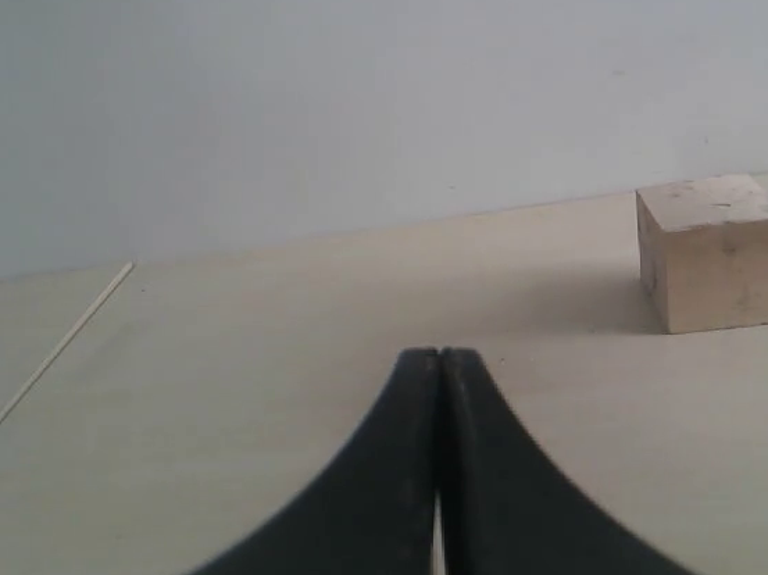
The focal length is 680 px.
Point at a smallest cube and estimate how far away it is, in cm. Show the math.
Pixel: (714, 236)
Opposite edges: (709, 180), (724, 328)
Apparent size = sqrt((724 - 709)^2 + (328 - 180)^2) = 149 px
True size ≈ 10.0 cm
Distance from the camera = focal length * true size / apparent size = 680 * 10.0 / 149 = 45.6 cm
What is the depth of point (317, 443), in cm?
42.4
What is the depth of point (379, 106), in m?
0.66
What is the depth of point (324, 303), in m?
0.58
